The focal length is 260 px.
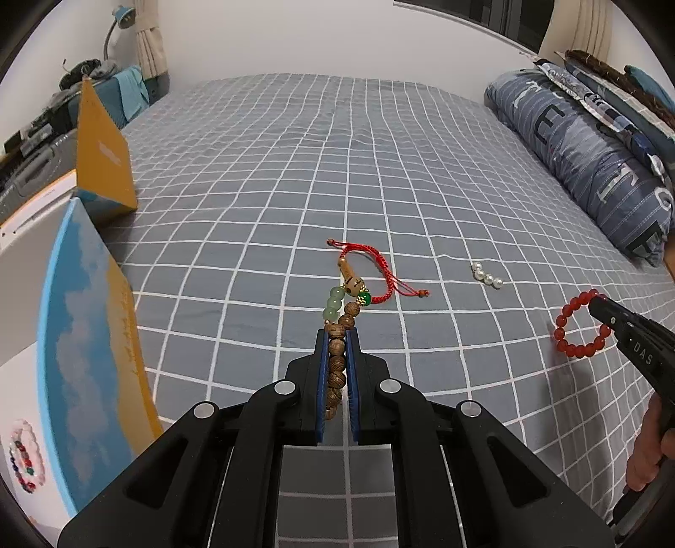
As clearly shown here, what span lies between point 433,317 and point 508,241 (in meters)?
0.203

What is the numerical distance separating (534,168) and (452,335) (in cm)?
74.7

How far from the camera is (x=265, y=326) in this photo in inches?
7.91

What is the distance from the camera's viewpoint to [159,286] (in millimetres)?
214

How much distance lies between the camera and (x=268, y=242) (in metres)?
0.266

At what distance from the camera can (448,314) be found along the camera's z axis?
0.721 ft

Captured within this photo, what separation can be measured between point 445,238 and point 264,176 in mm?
276

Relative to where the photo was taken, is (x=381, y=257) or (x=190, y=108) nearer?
(x=381, y=257)

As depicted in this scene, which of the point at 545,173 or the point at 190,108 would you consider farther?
the point at 190,108

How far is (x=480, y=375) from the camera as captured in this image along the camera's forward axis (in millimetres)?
181

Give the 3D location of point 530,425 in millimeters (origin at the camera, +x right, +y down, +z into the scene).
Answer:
(168, 129, 149)

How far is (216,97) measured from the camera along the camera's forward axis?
0.674 meters

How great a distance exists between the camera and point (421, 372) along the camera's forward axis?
0.183m

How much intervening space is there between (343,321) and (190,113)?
34.62 inches

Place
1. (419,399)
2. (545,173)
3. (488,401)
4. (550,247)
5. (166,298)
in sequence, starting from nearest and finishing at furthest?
(419,399)
(488,401)
(166,298)
(550,247)
(545,173)

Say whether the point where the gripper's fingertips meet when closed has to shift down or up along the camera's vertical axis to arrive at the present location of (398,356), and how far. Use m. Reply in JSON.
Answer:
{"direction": "down", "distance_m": 0.027}

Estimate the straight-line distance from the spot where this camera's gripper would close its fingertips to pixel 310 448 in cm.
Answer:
8.4

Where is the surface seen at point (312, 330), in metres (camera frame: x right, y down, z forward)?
(-0.019, 0.042, 0.202)

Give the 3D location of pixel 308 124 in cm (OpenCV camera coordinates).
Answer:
(-6.7, -36.8, 54.9)

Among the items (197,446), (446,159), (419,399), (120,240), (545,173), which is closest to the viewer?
(197,446)

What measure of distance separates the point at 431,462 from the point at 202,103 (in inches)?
39.44

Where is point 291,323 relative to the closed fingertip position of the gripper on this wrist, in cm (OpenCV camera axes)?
(-3.5, 0.3, 7.5)

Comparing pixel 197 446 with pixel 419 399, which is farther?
pixel 419 399

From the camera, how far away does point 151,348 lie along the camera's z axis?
0.576ft

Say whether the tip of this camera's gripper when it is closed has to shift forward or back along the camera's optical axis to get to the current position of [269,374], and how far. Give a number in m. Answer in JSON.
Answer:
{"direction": "forward", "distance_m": 0.046}

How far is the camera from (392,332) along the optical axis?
0.673 ft

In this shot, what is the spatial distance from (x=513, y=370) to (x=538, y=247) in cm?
23.7
